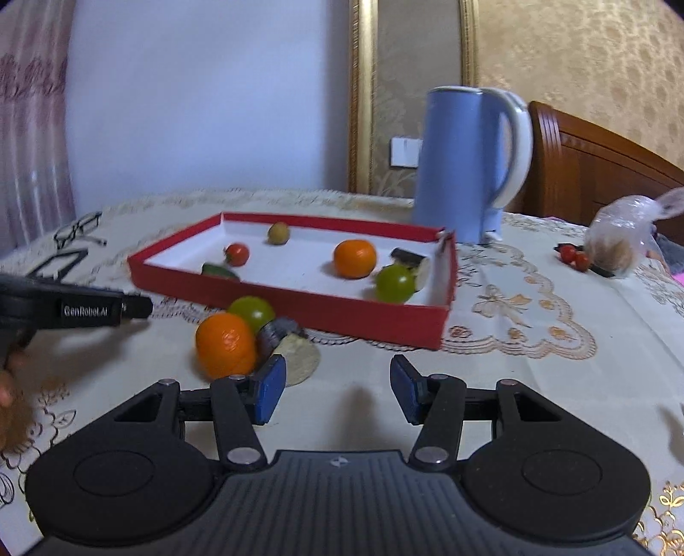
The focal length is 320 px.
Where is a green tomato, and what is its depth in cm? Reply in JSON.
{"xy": [395, 282], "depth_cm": 26.4}
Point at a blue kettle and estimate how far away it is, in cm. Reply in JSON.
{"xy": [464, 186], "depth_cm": 41.0}
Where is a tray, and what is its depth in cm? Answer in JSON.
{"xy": [293, 275], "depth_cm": 33.0}
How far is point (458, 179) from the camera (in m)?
0.409
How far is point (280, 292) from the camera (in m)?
0.231
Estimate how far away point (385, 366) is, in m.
0.207
